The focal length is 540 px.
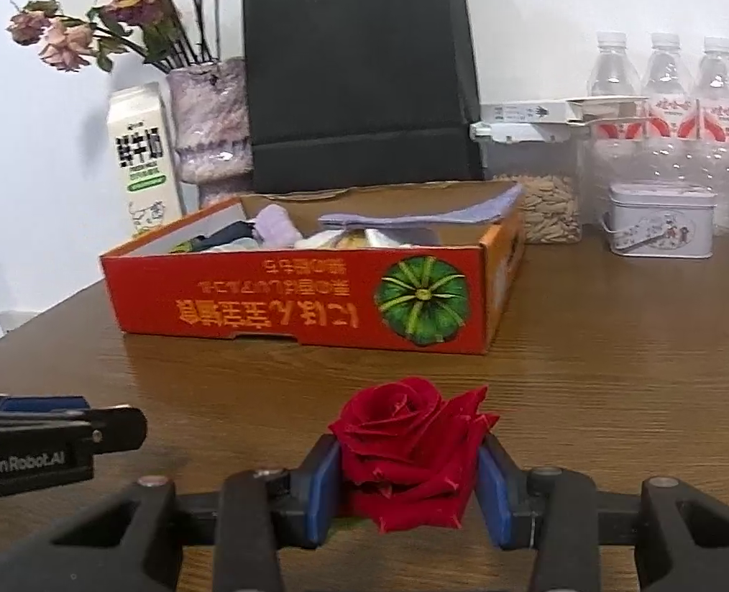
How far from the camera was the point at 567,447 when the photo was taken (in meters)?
0.231

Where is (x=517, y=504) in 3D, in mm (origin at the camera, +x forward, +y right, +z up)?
(93, 29, -40)

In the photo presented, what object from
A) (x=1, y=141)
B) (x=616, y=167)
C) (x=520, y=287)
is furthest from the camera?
(x=1, y=141)

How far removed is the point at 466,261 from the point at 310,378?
119 millimetres

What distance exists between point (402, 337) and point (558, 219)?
0.264m

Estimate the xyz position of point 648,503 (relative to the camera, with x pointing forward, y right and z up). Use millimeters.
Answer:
(77, 48, -35)

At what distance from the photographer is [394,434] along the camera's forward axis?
0.134 m

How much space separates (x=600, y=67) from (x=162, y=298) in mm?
507

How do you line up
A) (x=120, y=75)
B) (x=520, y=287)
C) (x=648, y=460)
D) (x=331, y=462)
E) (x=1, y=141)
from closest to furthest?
(x=331, y=462)
(x=648, y=460)
(x=520, y=287)
(x=120, y=75)
(x=1, y=141)

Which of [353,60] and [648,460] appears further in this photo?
[353,60]

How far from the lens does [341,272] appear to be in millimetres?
337

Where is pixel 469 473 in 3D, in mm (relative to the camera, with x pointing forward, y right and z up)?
(127, 26, -45)

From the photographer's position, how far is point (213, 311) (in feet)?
1.290

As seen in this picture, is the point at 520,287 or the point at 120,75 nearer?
the point at 520,287

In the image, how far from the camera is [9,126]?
925 mm

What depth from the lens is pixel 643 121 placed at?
18.71 inches

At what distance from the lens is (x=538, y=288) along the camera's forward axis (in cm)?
41.8

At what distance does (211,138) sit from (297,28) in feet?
0.547

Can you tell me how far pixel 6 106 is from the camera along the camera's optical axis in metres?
0.909

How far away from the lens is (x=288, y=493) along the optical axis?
0.102 meters

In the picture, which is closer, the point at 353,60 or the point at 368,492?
the point at 368,492

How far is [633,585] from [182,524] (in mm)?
147

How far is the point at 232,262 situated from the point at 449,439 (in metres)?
0.267
